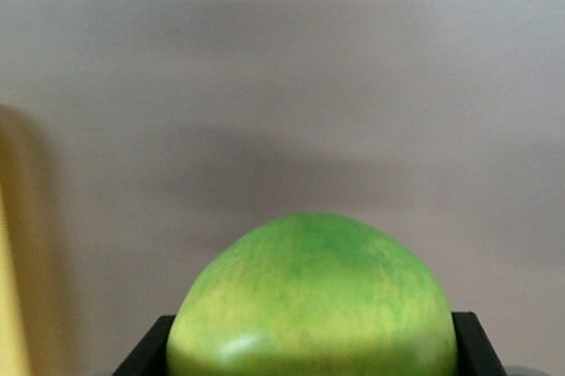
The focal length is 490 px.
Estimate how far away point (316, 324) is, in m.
0.114
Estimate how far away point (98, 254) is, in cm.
32.4
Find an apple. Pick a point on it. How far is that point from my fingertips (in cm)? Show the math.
Where the fingertips would meet: at (318, 325), depth: about 16.4 cm
Apple: at (312, 338), depth: about 11.3 cm
Forward = object depth - fingertip depth = 11.3 - 16.4 = -5.1 cm
Right of the fingertips: about 0.2 cm
Down from the fingertips: about -1.6 cm
Total distance = sqrt(forward^2 + right^2 + down^2) = sqrt((-5.1)^2 + 0.2^2 + (-1.6)^2) = 5.3 cm
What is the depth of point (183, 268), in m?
0.324
